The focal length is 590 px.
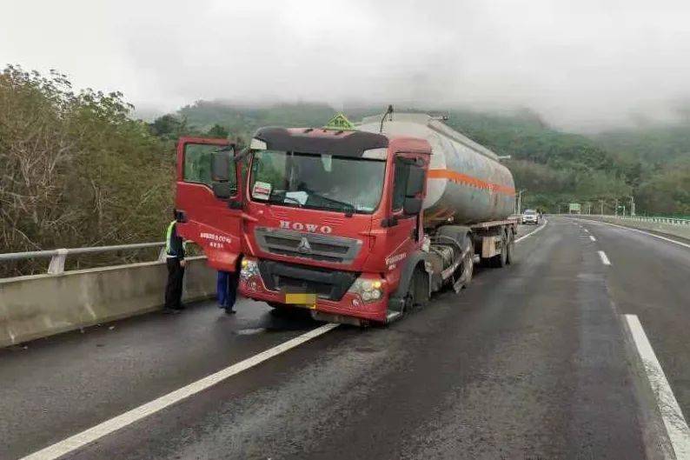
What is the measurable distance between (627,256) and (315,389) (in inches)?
719

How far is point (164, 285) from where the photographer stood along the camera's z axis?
9508mm

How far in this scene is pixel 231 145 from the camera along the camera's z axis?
25.9 ft

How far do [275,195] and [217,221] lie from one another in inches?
40.4

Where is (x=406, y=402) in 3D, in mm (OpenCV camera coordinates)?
(523, 1468, 4996)

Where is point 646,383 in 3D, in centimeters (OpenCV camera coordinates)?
(290, 147, 565)

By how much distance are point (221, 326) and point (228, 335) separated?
0.59 metres

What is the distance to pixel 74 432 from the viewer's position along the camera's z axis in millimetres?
4191

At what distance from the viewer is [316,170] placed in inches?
298

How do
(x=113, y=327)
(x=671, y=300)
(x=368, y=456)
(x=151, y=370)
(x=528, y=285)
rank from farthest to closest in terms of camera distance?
(x=528, y=285)
(x=671, y=300)
(x=113, y=327)
(x=151, y=370)
(x=368, y=456)

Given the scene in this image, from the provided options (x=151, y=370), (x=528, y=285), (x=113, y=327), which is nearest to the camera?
(x=151, y=370)

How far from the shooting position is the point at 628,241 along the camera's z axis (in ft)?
98.2

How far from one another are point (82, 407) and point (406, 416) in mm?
2613

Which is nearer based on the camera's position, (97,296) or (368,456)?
(368,456)

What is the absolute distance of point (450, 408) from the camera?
16.0 feet

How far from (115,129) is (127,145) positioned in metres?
0.63

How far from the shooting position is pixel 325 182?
7484 mm

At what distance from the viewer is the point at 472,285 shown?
1280 centimetres

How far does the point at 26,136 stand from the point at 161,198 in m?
5.25

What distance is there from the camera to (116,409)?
4695 millimetres

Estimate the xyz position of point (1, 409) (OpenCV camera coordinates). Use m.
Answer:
(-2.74, 1.43, 4.67)

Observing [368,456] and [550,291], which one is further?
[550,291]

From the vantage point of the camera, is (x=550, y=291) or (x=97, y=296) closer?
(x=97, y=296)
